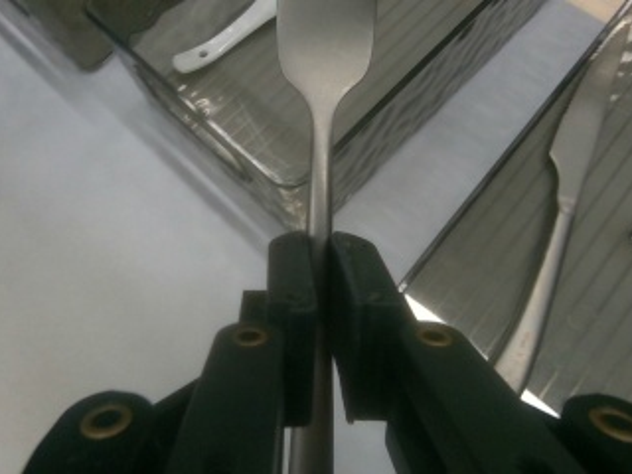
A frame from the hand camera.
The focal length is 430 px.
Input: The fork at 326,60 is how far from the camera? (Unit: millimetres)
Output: About 101 millimetres.
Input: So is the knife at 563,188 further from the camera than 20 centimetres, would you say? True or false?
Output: True.
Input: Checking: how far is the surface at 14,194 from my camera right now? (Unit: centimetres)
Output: About 26.1 centimetres.
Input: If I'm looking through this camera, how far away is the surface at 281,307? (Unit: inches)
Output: About 2.8 inches.
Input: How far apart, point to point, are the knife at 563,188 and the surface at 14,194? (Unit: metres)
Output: About 0.327 metres.
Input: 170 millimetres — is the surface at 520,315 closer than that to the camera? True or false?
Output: False.
